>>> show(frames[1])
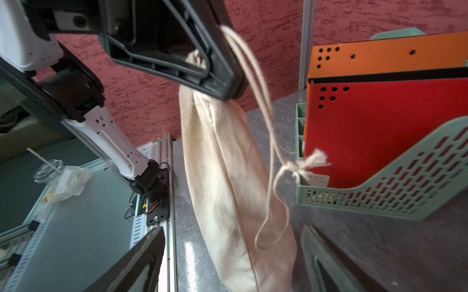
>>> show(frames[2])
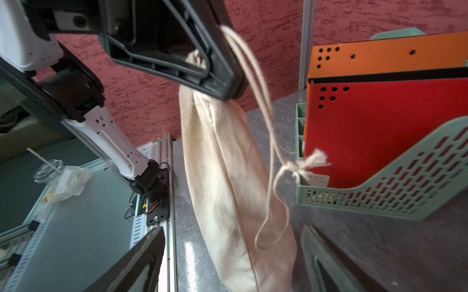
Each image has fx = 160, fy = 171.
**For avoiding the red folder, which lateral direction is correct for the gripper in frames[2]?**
left

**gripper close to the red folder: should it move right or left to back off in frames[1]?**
left

